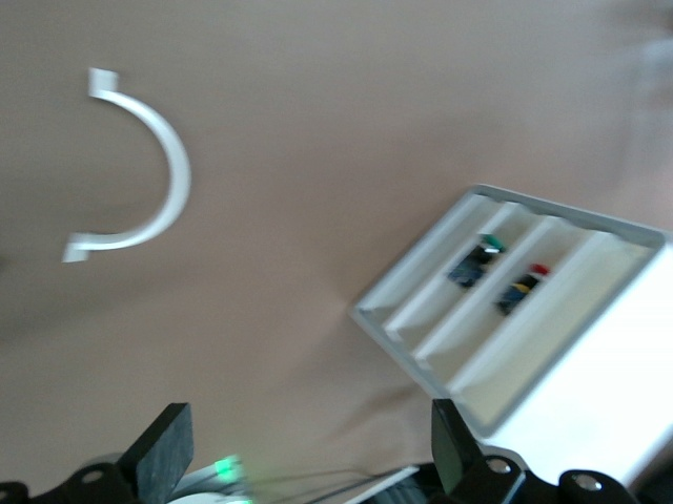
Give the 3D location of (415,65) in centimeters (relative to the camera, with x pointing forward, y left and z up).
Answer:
(52.2, -9.8, 24.7)

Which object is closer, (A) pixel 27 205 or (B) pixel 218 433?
(A) pixel 27 205

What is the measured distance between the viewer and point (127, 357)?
50.3cm

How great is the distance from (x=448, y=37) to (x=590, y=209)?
467 mm

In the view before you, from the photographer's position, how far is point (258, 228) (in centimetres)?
51.3

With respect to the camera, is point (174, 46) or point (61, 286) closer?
point (174, 46)

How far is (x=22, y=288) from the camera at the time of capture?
0.427 meters

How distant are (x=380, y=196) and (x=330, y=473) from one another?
20.31 inches

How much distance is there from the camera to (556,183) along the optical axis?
71.3cm

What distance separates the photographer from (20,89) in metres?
0.369

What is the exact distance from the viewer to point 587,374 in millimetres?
408

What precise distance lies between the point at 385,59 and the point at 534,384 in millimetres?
406

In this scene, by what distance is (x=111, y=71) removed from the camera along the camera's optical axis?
15.17 inches

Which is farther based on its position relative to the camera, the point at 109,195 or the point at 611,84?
the point at 611,84

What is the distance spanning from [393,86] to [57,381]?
1.792 ft

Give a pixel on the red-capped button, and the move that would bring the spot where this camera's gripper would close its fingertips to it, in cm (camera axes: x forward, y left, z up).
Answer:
(524, 285), offset (34.4, -24.1, 2.7)

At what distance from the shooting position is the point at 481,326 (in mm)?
506

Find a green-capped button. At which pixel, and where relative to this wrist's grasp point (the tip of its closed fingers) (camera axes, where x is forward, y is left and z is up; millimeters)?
[480, 258], offset (373, -195, 60)

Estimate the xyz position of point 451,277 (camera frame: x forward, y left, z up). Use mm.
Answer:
(550, -151, -28)
